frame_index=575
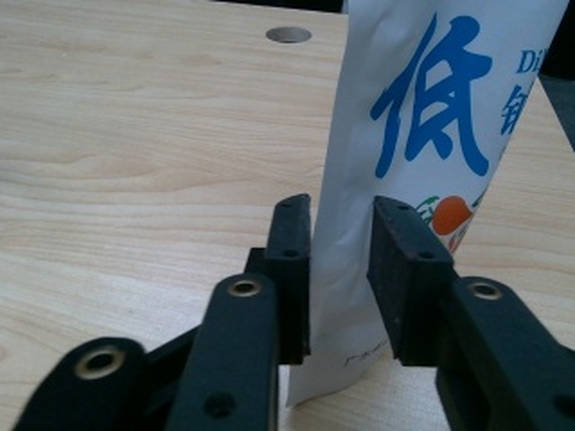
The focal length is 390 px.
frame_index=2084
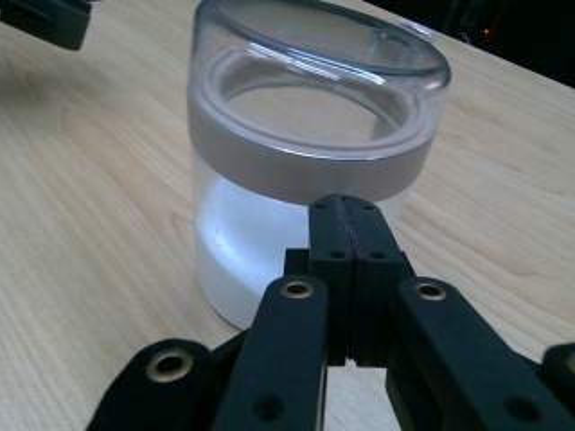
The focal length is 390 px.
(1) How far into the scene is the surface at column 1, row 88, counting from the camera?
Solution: Roughly 272 mm.
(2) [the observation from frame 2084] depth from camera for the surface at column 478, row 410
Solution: Looks like 46 mm.
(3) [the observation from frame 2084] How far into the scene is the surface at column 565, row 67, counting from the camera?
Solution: Depth: 1290 mm.
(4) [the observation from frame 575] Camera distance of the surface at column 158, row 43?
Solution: The depth is 398 mm.
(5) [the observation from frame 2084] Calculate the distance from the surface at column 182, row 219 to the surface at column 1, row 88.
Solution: My estimate is 179 mm.
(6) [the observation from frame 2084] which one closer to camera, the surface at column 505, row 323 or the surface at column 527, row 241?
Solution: The surface at column 505, row 323 is the nearer one.
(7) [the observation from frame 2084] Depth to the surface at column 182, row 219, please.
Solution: Roughly 202 mm.
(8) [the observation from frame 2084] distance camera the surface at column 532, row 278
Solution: That's 200 mm.
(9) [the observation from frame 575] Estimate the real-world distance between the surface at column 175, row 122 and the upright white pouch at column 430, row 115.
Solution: About 222 mm apart.
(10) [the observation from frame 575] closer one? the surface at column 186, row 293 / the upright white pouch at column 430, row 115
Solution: The upright white pouch at column 430, row 115 is nearer.
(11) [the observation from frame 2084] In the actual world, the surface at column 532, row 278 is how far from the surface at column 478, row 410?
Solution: It comes to 189 mm.
